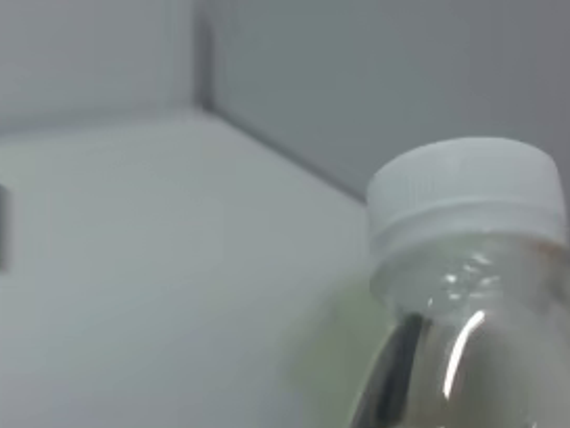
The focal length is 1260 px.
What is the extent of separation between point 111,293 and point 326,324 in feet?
0.57

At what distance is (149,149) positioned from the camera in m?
0.89

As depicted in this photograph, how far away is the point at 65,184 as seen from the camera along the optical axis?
81.7cm

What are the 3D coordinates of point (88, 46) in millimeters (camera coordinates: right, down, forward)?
(-143, -122, 914)

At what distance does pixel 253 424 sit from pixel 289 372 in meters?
0.04

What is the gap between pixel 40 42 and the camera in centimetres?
89.4

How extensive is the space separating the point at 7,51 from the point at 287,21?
0.20 m

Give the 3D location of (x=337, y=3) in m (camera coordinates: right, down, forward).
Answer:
(0.033, -0.132, 0.798)

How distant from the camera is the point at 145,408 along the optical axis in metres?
0.57

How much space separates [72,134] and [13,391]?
1.190 feet

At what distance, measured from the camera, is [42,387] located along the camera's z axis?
58.1cm

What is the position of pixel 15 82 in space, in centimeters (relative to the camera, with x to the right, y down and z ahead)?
(-19.2, -9.4, 89.5)

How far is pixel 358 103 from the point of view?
79.6 centimetres

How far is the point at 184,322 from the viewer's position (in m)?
0.65

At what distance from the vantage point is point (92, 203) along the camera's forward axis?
0.79 metres

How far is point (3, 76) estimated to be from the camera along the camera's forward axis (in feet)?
2.91

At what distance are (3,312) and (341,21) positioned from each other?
11.44 inches
